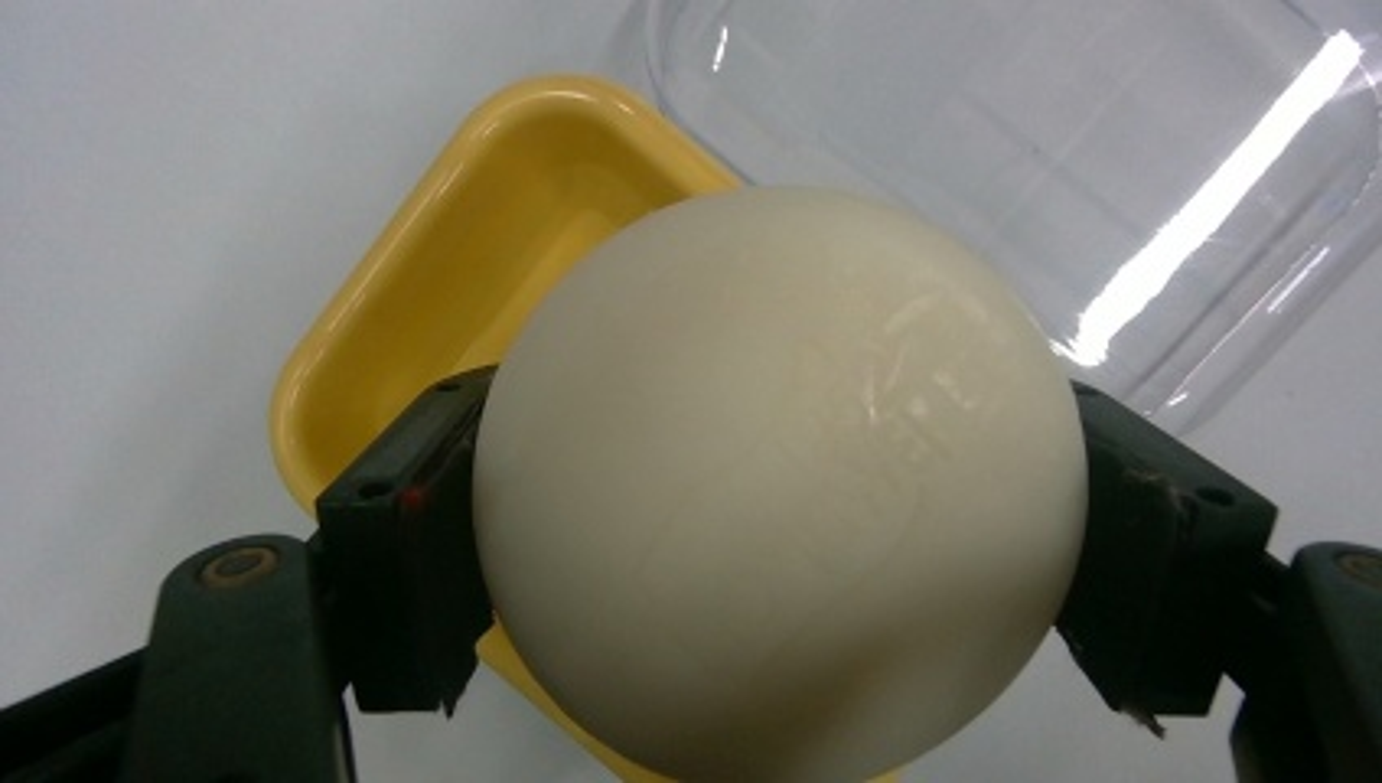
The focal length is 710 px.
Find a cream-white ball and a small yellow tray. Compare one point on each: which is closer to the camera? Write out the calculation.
Cream-white ball: at (783, 491), depth: about 6.8 cm
Small yellow tray: at (441, 259), depth: about 13.4 cm
Compare the depths: 6.8 < 13.4
Closer: cream-white ball
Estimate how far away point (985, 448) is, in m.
0.069
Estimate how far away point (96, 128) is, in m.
0.161
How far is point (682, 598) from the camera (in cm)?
7.0
